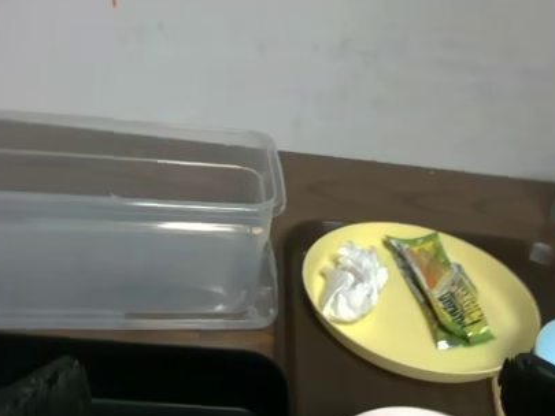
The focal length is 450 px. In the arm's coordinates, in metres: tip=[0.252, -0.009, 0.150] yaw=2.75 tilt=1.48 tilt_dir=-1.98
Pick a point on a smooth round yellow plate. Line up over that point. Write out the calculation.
Smooth round yellow plate: at (388, 337)
Spot straight below the gripper: below the picture
Offset right in the picture: about 0.094 m
Offset up in the picture: about 0.170 m
Picture right, in the arm's axes = (cos(yaw), sin(yaw)) = (cos(2.75), sin(2.75)) = (-0.924, 0.382)
Picture up, in the arm's axes = (-sin(yaw), cos(yaw)) = (-0.382, -0.924)
Move = offset right * picture right + offset up * picture up = 0.094 * (-0.924, 0.382) + 0.170 * (-0.382, -0.924) = (-0.152, -0.121) m
Goal = tip + move = (0.252, -0.009) + (-0.152, -0.121) = (0.100, -0.130) m
Length of the move = sqrt((-0.152)^2 + (-0.121)^2) = 0.194 m
Already lined up (within 0.02 m)? 0.194 >= 0.02, so no
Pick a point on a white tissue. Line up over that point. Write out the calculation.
White tissue: at (358, 275)
Spot straight below the gripper: below the picture
Offset right in the picture: about 0.073 m
Offset up in the picture: about 0.214 m
Picture right, in the arm's axes = (cos(yaw), sin(yaw)) = (cos(2.75), sin(2.75)) = (-0.924, 0.382)
Picture up, in the arm's axes = (-sin(yaw), cos(yaw)) = (-0.382, -0.924)
Move = offset right * picture right + offset up * picture up = 0.073 * (-0.924, 0.382) + 0.214 * (-0.382, -0.924) = (-0.149, -0.170) m
Goal = tip + move = (0.252, -0.009) + (-0.149, -0.170) = (0.103, -0.179) m
Length of the move = sqrt((-0.149)^2 + (-0.170)^2) = 0.226 m
Already lined up (within 0.02 m)? 0.226 >= 0.02, so no
